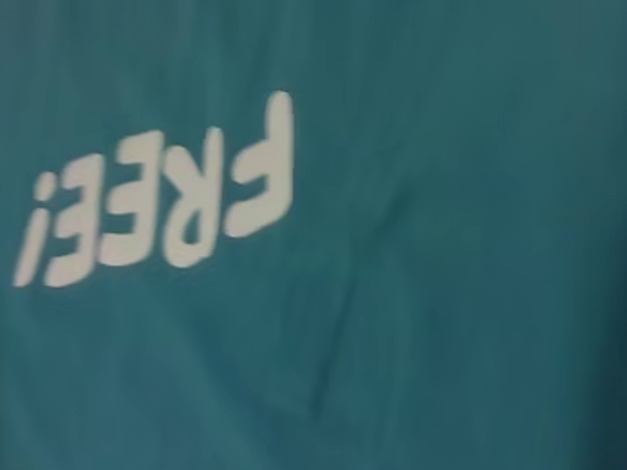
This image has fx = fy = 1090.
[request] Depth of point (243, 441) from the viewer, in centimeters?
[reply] ~34.1 cm
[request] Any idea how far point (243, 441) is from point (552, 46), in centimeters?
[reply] ~15.2 cm
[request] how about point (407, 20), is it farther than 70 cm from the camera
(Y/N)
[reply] N
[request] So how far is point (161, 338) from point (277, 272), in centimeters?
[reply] ~6.0 cm
